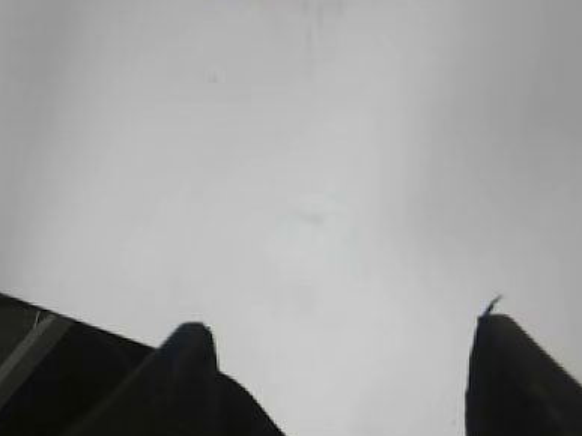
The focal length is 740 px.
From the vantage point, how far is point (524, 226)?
1.070 ft

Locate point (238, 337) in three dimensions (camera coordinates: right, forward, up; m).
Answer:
(-0.026, 0.375, -0.060)

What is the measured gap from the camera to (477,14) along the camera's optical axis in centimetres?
31.9

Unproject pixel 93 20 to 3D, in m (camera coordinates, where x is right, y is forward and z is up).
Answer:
(-0.096, 0.372, 0.097)

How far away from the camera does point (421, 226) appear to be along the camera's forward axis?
0.340 metres

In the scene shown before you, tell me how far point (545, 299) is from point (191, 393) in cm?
26.0

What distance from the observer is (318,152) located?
1.147 feet

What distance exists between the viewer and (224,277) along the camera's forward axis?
372 mm

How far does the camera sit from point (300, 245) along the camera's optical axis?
0.359 meters

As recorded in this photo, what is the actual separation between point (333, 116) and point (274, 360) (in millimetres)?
125

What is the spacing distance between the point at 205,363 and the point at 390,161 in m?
0.241

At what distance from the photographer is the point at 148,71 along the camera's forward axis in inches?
14.51

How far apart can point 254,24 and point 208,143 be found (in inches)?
2.41

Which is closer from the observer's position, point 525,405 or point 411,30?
point 525,405

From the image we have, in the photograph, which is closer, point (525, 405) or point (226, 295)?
point (525, 405)

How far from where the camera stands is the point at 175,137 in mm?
370

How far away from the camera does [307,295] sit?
361 millimetres

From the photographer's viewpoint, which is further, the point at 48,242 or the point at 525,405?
the point at 48,242

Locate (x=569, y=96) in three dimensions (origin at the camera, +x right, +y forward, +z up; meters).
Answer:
(0.120, 0.313, 0.053)

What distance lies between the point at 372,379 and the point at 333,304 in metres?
0.041

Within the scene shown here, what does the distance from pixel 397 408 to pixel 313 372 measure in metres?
0.045
